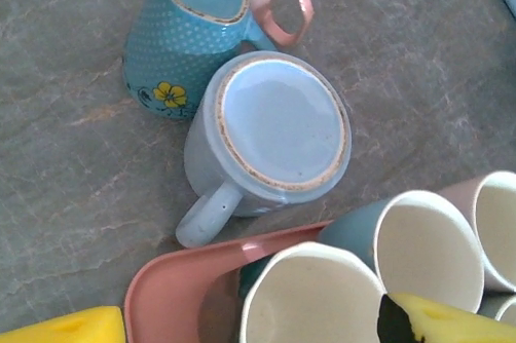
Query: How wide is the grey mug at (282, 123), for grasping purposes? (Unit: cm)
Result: roughly 11.8 cm
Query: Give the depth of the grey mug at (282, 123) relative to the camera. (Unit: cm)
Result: That's 25.3 cm.
